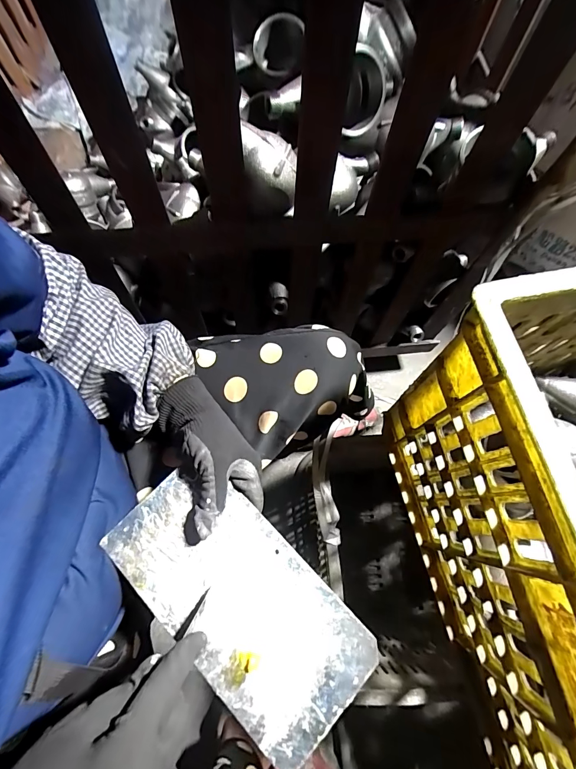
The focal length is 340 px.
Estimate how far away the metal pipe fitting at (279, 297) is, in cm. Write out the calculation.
Endpoints: (278, 281), (278, 316)
Actual span ≈ 5.5 cm
Apparent span = 316 - 281 = 35 px
Depth = focal length · actual span / apparent span = 340 · 5.5 / 35 = 53.4 cm
